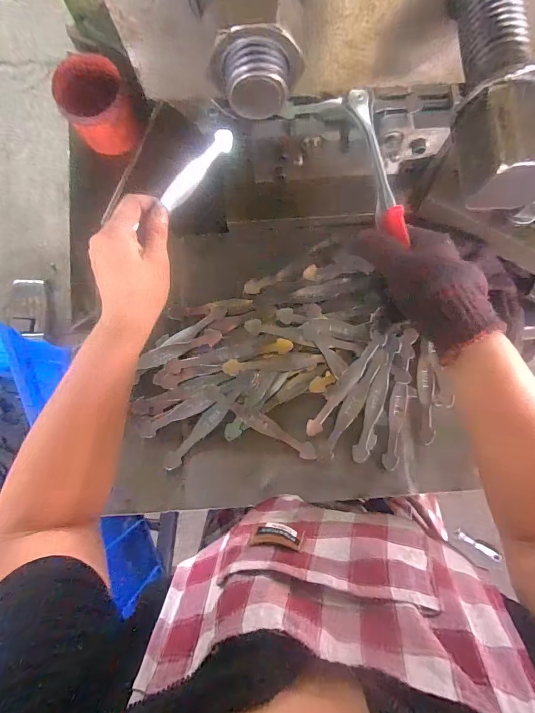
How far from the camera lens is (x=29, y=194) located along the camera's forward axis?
140.0 centimetres

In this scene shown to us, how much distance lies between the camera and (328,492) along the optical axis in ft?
1.35

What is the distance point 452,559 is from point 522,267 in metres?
0.34

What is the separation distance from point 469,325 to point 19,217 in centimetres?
155.8

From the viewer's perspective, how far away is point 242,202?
450mm

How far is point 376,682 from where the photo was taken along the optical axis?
0.626 feet

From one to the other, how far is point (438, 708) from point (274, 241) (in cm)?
43.1

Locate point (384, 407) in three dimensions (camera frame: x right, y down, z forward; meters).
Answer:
(0.139, 0.059, 0.429)

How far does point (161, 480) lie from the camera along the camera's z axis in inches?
16.70

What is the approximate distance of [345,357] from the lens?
1.422ft

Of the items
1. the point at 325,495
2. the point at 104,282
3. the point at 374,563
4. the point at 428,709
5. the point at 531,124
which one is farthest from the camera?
the point at 325,495

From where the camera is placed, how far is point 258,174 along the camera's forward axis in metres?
0.43

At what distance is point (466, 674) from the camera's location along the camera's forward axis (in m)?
0.19

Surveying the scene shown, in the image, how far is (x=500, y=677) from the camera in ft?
0.63

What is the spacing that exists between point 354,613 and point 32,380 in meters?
0.50

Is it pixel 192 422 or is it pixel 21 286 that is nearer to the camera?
pixel 192 422

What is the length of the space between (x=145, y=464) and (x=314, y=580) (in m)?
0.25

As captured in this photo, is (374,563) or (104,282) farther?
(104,282)

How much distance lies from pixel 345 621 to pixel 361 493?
188mm

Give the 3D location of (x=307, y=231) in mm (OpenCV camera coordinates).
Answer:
(51, -154, 460)

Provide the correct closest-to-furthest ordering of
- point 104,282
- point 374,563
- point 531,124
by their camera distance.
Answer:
point 531,124
point 374,563
point 104,282

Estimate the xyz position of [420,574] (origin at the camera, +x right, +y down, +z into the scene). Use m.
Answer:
(0.107, 0.151, 0.251)

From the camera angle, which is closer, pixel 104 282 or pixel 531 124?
pixel 531 124
